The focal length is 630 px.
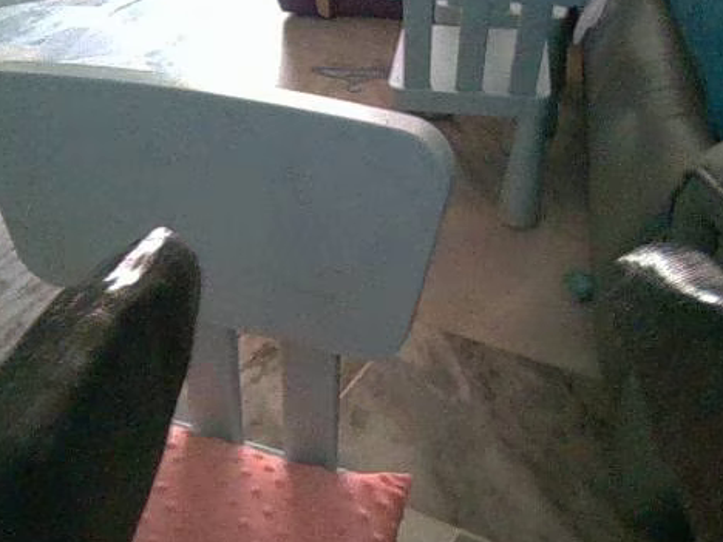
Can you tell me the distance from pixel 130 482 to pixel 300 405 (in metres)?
0.470

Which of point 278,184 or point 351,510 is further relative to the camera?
point 351,510

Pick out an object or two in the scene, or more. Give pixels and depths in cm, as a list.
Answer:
- pillow (263,531): 48.4 cm

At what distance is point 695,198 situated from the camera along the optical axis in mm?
556

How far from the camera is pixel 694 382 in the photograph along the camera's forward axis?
0.263ft

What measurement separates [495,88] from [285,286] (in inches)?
30.33

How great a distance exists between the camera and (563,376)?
3.378 feet

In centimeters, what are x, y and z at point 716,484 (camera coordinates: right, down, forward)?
(4.3, 2.6, 7.8)

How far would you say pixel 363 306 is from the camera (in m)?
0.455

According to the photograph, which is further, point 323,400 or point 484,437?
point 484,437

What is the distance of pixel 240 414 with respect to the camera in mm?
584

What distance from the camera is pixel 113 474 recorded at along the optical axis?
72 millimetres

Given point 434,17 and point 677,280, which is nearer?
point 677,280

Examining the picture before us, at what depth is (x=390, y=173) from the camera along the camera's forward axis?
1.291 ft

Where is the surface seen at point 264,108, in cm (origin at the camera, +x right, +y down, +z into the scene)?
(-6.2, -10.4, 39.5)

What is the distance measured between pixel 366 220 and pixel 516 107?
785mm

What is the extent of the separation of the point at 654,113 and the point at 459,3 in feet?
1.257

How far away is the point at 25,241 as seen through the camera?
20.56 inches
